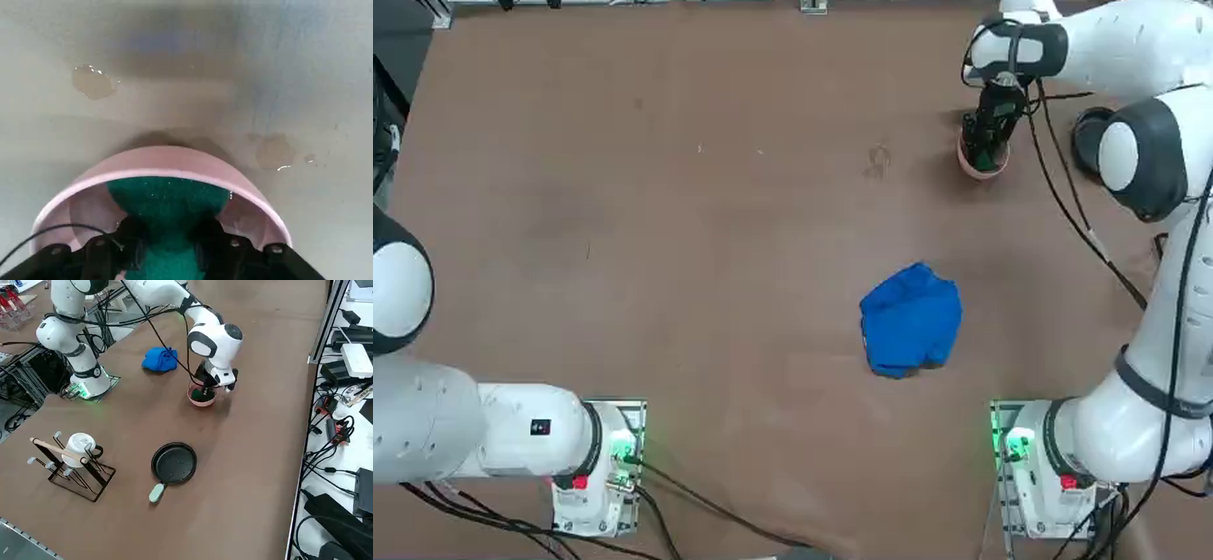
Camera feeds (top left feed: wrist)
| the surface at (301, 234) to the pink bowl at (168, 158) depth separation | 8.3 cm |
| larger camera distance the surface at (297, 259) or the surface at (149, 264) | The surface at (149, 264) |
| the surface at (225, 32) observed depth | 11.3 cm |
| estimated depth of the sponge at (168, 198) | 12.1 cm |
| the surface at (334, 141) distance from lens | 14.1 cm |
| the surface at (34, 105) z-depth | 13.7 cm |
